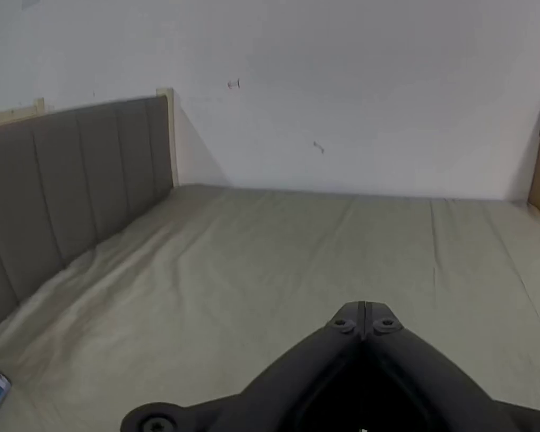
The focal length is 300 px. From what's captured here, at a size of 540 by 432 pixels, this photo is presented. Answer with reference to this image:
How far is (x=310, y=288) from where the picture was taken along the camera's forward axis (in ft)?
1.977

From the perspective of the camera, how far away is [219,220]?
0.912m

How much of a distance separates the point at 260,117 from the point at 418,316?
34.33 inches

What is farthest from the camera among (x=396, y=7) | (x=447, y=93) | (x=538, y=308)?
(x=447, y=93)

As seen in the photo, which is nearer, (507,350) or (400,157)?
(507,350)

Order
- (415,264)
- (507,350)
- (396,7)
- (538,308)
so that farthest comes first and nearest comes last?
(396,7)
(415,264)
(538,308)
(507,350)

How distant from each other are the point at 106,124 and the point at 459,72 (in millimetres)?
1180

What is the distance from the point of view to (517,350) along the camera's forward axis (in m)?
0.359

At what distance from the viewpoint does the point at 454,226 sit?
0.803m

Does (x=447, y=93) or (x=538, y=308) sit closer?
(x=538, y=308)

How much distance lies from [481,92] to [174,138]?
122.7cm

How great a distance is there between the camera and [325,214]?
0.934 meters

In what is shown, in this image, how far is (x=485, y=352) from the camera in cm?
37.9

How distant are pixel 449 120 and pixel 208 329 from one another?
1.025 metres

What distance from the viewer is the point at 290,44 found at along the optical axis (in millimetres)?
955

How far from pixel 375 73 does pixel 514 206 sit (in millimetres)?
771

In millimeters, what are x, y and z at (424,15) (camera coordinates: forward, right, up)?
(791, 501, 712)

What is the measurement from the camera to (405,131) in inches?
38.70

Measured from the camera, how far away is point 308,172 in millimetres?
1131

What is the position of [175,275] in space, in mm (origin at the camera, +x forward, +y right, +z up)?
(657, -214, -132)

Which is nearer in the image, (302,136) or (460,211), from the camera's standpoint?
(460,211)

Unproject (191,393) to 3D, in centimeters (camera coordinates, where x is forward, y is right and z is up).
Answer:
(39.1, -12.9, -25.3)

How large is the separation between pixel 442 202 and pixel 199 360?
959 mm
